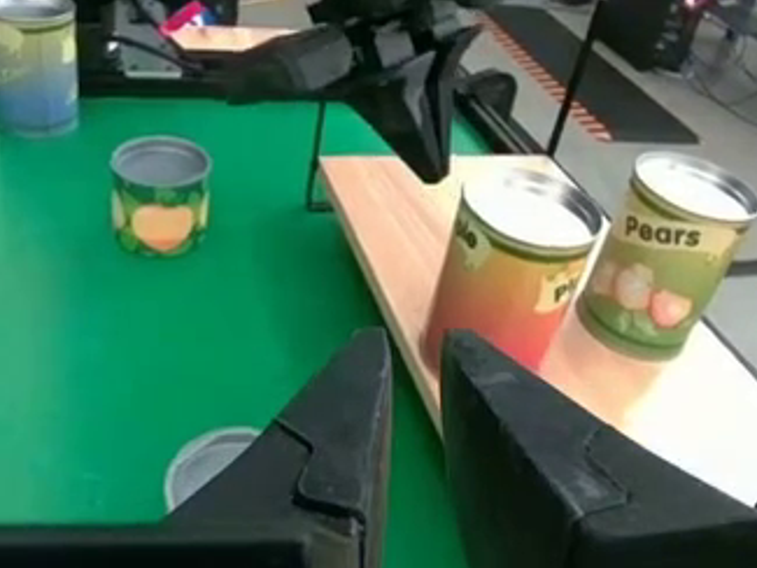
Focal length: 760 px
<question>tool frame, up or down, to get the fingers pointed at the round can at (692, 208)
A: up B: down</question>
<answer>B: down</answer>
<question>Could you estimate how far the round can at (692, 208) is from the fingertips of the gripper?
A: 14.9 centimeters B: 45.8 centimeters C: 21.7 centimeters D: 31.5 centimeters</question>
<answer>D: 31.5 centimeters</answer>
